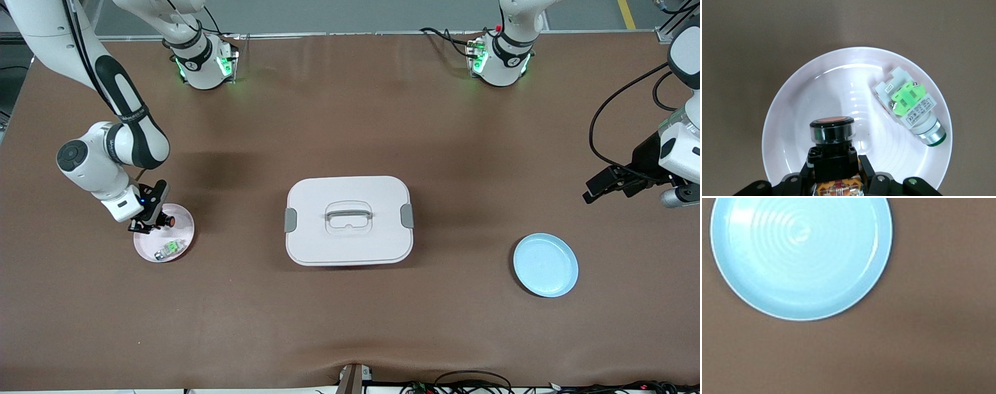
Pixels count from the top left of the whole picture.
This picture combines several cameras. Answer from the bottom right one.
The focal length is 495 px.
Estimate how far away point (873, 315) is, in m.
0.533
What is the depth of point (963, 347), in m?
0.543
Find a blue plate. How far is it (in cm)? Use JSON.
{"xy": [803, 230], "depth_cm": 51.9}
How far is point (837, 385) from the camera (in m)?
0.528
